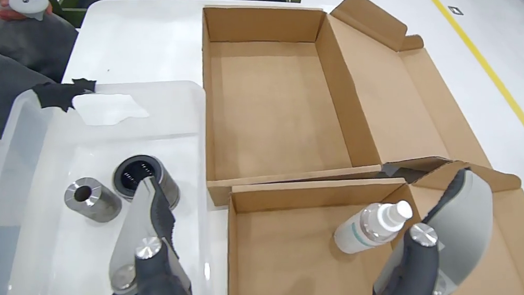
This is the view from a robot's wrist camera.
Tell me how wide the steel bushing is.
Answer:
38 millimetres
What's your best estimate of how long the steel bushing is?
Answer:
59 millimetres
Quick one: depth of the steel bushing?
Answer:
256 millimetres
What's the spatial distance between the white spray bottle at (373, 228) and the steel bushing at (92, 197)?
Answer:
290 millimetres
